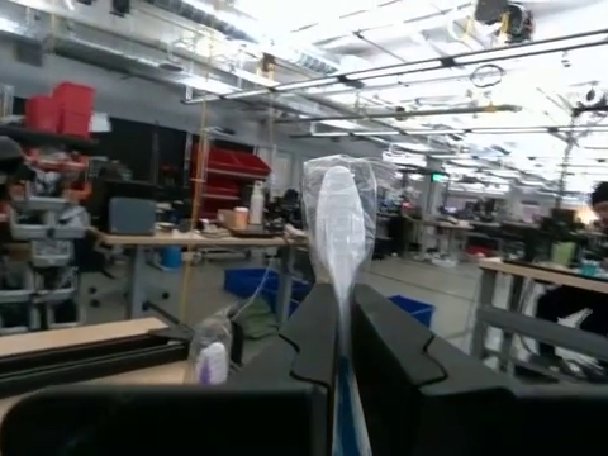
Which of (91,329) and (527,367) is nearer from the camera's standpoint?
(91,329)

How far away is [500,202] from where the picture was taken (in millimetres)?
5123

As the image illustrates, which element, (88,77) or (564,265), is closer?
(564,265)

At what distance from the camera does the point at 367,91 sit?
5.430 m

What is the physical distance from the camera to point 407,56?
15.042ft

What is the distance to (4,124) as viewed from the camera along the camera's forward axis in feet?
5.656

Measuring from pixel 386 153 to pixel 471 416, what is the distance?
18.772 feet

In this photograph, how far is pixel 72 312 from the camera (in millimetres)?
1990

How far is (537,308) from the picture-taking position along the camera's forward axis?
2581 mm

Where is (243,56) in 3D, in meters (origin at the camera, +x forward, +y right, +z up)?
(4.787, -0.707, 2.019)

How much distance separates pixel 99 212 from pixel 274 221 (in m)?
1.457

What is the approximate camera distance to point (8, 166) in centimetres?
25.5

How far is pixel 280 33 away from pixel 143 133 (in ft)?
6.133

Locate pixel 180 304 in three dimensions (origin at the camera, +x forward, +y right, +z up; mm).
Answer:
(3306, -1005, -623)

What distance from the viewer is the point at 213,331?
18.9 centimetres

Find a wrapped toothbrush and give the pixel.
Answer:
(340, 209)

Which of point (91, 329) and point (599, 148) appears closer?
point (91, 329)

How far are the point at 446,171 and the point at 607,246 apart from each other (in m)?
2.989
